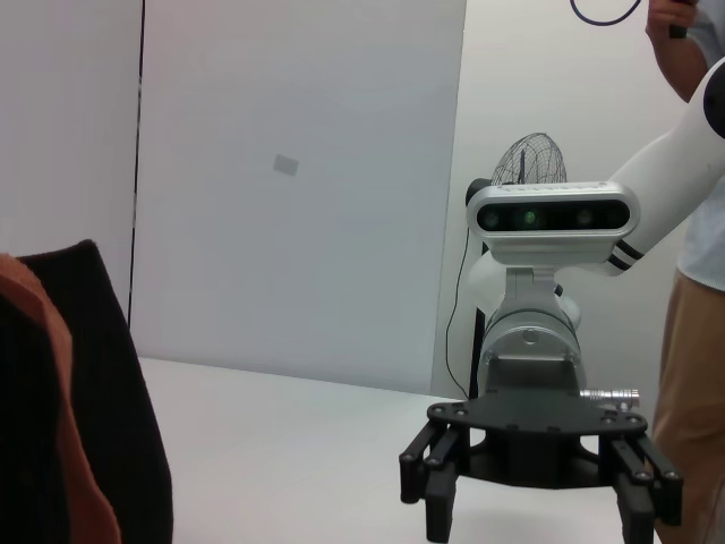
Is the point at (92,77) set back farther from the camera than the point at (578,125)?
Nope
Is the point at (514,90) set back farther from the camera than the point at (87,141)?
Yep
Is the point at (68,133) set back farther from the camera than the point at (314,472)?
Yep
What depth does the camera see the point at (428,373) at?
Approximately 821mm
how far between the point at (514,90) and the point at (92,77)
Approximately 1382mm
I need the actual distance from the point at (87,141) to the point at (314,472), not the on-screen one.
Approximately 440mm
